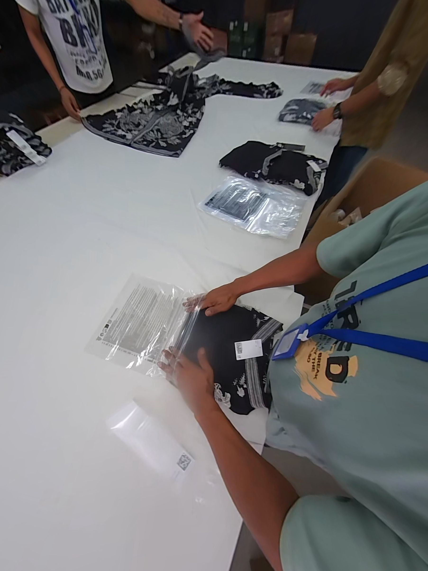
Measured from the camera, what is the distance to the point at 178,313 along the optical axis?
59.6cm

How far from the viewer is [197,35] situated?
3.752 ft

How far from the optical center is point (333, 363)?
0.203m

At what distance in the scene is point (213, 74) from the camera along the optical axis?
156.3 cm

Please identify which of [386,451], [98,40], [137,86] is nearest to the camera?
[386,451]

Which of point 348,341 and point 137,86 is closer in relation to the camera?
point 348,341

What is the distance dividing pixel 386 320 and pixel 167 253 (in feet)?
2.238

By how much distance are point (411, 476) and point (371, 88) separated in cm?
151.6

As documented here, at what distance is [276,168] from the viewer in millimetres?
903

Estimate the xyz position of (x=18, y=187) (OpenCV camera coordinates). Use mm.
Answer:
(-939, -473, 878)

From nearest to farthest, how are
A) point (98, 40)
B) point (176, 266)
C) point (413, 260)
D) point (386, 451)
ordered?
point (386, 451) → point (413, 260) → point (176, 266) → point (98, 40)

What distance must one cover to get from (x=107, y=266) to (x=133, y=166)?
2.051 ft

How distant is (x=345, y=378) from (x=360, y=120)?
149.4 cm

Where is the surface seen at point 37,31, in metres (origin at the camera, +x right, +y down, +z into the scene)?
(-0.992, -1.425, 1.024)

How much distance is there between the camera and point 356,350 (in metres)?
0.181

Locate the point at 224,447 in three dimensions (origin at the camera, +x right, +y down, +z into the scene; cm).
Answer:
(1.8, 27.3, 30.8)

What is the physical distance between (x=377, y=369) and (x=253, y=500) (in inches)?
10.21

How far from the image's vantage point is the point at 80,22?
1058 millimetres

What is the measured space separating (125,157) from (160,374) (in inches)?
46.83

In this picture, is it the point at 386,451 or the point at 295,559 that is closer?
the point at 386,451

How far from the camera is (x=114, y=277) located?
0.795m

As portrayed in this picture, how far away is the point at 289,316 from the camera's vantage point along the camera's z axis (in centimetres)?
58.0

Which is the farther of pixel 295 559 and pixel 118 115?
pixel 118 115
